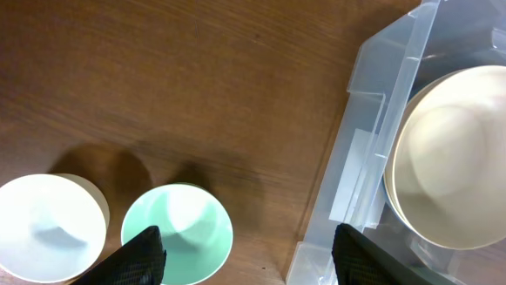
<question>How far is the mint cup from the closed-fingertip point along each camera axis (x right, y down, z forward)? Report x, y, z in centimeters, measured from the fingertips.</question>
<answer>(-9.0, 5.0, 25.6)</answer>
